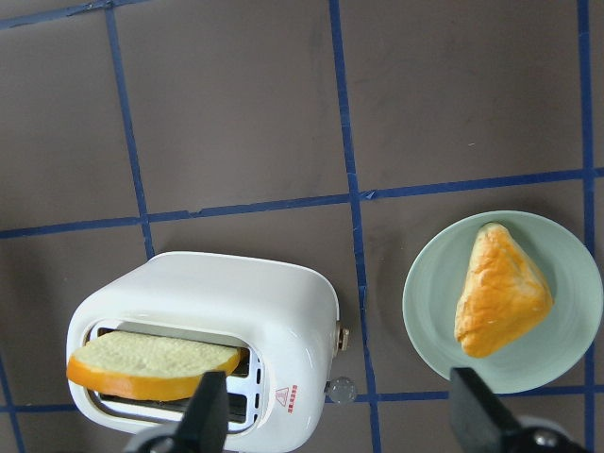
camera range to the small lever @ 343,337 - 18 in
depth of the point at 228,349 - 14 in
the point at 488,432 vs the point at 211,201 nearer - the point at 488,432
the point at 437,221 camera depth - 19 in
